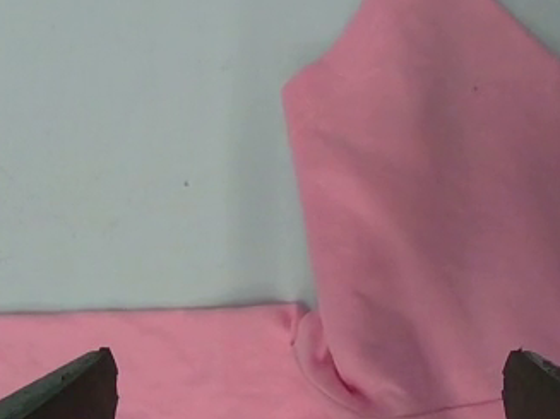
Is the spot at pixel 490,163 at a shallower depth than the spot at pixel 226,346? (yes/no)
Answer:
Yes
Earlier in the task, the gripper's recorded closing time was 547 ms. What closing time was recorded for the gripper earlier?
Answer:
547 ms
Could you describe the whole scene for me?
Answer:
A piece of pink fabric lies over a pale grey-green surface, with folds and creases along its lower part. Dark gripper tips poke into the view at the bottom left and bottom right corners.
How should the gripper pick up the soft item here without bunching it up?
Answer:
Pinch it lightly at an edge and lift slowly so the material doesn't bunch up.
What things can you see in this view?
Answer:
Pink fabric, a pale surface, dark gripper tips
camera to the spot at pixel 86,67 distance pls
Answer:
Approx. 373 mm
From this vantage point, how far off is the point seen at 478,216?
Answer:
Approx. 253 mm
